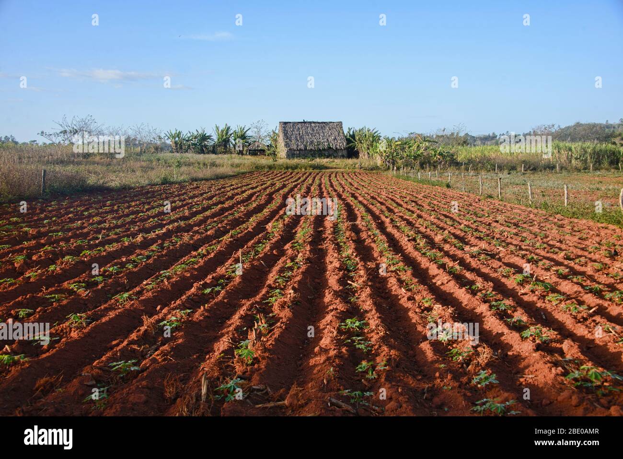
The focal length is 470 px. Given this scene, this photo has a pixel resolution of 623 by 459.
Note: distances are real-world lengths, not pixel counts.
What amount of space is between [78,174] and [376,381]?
68.4ft

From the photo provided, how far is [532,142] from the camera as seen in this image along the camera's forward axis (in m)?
49.0

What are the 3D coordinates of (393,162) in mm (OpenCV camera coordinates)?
(7532, -6149, 42688)

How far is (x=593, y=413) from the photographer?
13.3 feet

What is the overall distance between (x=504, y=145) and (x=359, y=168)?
15.4 metres

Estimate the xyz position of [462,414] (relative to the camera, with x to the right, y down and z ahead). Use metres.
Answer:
(1.36, 1.66, 4.19)

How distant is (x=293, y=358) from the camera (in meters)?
5.54

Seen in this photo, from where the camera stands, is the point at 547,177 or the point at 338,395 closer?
the point at 338,395

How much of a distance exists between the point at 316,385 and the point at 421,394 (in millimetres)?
1054

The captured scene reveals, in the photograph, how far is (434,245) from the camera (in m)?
11.2

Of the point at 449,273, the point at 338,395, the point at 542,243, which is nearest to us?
the point at 338,395

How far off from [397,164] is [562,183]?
54.8 ft

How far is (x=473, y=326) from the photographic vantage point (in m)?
6.27

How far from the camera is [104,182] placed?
22.6 metres

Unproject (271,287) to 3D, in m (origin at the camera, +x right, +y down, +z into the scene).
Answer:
(-0.69, 1.01, 8.08)

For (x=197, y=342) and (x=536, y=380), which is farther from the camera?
(x=197, y=342)

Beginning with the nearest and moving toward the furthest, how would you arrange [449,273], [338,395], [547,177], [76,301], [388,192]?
[338,395] < [76,301] < [449,273] < [388,192] < [547,177]

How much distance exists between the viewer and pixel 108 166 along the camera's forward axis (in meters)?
30.5

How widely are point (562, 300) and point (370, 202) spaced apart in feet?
43.1

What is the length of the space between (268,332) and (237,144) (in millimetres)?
56793

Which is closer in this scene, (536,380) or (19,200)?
(536,380)

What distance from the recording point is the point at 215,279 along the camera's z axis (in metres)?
8.52

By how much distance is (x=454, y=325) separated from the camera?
20.4ft
